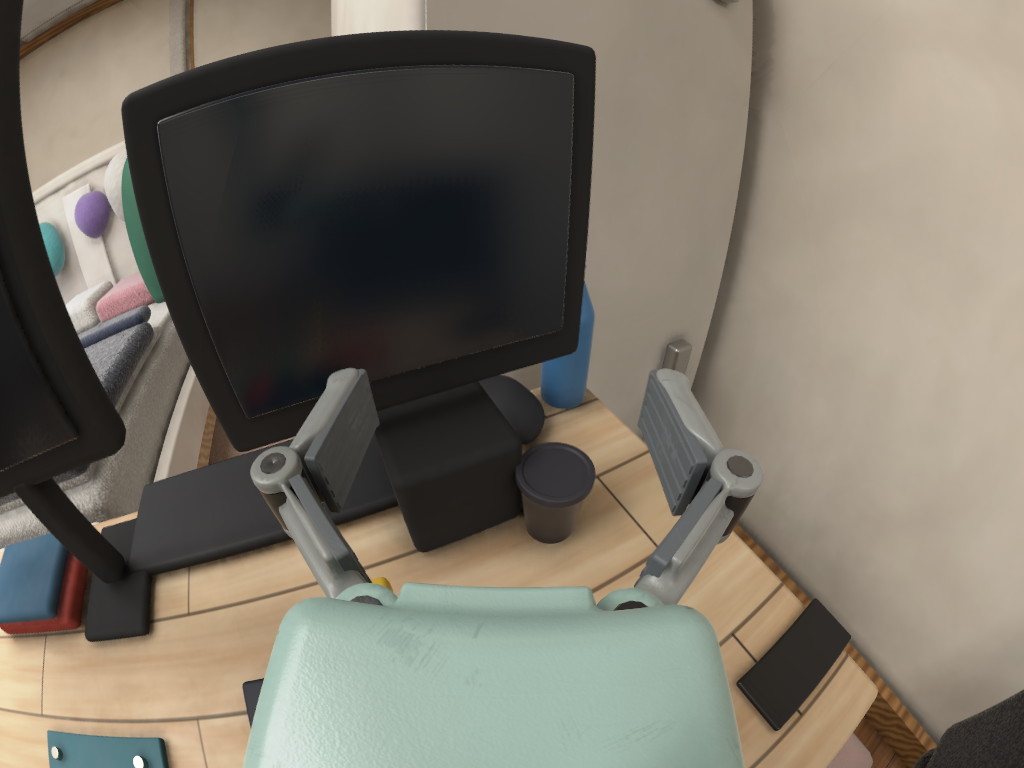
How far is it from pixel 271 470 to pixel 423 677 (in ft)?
0.230

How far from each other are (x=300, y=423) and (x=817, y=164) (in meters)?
0.981

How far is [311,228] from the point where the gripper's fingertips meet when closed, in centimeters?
18.4

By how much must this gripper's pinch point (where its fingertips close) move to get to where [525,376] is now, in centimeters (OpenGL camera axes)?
(2.5, 1.8, -55.8)

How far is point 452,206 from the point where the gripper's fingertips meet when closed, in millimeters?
180

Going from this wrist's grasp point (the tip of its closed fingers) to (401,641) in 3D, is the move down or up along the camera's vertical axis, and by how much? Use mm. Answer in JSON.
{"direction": "down", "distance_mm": 32}

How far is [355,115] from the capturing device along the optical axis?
19.1 cm

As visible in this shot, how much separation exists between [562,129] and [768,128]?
0.748m

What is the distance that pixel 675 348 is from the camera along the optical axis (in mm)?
827

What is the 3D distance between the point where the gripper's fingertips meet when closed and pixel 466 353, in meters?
0.201

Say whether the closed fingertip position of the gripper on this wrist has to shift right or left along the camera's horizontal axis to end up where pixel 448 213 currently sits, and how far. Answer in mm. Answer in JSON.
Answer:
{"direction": "left", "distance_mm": 43}

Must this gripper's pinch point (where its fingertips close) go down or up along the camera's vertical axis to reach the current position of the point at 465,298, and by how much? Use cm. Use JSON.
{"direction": "up", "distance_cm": 7.1}

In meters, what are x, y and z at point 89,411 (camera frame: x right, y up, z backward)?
(-0.337, -0.022, -0.184)

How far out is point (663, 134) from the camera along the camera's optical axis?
53.8cm

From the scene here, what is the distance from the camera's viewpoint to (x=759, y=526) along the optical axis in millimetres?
967

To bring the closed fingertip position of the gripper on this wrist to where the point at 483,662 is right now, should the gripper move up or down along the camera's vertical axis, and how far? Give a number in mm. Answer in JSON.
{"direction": "down", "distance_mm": 33}

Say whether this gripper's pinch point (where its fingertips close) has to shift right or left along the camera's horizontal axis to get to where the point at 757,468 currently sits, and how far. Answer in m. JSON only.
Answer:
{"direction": "right", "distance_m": 0.066}

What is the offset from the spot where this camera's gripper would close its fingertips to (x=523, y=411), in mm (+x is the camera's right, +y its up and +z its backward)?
(16, -31, -373)

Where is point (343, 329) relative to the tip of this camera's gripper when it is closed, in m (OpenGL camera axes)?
(-0.121, 0.044, -0.132)

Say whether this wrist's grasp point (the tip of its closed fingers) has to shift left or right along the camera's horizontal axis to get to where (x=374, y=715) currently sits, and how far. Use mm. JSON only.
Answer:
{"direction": "left", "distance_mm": 16}
